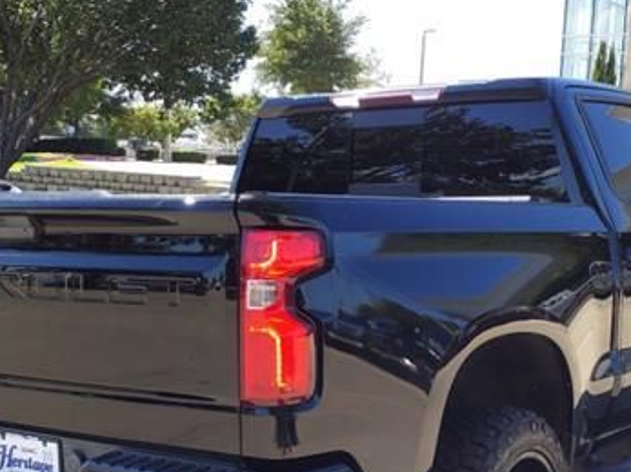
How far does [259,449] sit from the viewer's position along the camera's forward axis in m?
2.79

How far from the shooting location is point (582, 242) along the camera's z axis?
384cm

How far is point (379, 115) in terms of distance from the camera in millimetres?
4564

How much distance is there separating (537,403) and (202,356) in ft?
4.96

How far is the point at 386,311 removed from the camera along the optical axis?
297cm

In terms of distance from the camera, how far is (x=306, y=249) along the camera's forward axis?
2.83 metres

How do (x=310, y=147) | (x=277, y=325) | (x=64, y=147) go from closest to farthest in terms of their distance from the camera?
(x=277, y=325) → (x=310, y=147) → (x=64, y=147)

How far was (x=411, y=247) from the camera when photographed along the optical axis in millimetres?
3105

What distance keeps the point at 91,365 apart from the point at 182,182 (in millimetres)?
19272

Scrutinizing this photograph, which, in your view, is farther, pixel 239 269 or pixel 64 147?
pixel 64 147

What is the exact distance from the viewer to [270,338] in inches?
110

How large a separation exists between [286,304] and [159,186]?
19548mm

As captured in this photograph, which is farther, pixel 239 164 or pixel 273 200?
pixel 239 164

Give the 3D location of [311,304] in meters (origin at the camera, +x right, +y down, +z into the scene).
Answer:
(-0.01, 0.18, 2.82)

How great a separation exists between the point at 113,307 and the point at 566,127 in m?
1.98

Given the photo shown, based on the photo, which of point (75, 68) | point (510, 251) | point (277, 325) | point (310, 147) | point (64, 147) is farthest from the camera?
point (64, 147)

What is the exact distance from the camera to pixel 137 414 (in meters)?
2.98

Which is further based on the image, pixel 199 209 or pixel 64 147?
pixel 64 147

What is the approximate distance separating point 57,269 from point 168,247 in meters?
0.39

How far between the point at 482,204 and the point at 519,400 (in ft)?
2.68

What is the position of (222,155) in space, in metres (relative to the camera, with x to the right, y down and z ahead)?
(-4.40, -3.83, 52.54)

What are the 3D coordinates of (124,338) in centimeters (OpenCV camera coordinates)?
(-52, 28, 300)

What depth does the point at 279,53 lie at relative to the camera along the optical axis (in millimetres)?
40221
